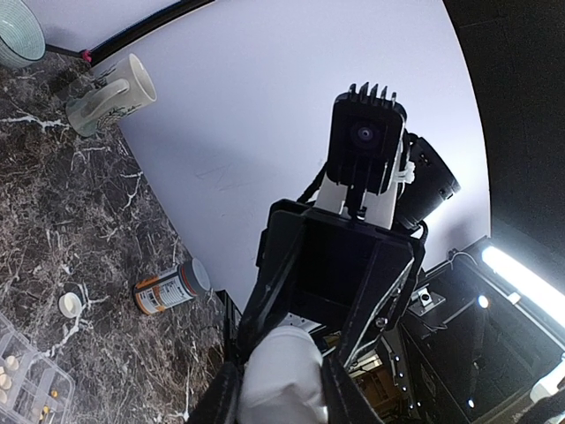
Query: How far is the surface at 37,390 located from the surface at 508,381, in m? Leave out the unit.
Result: 4.86
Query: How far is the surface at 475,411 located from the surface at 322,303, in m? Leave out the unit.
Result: 5.63
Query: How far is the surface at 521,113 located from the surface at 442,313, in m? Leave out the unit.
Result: 2.69
